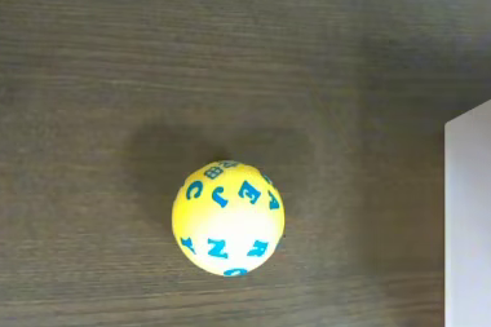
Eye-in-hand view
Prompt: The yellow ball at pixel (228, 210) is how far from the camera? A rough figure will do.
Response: Roughly 9 in.

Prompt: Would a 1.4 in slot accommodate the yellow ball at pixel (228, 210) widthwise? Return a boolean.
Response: false

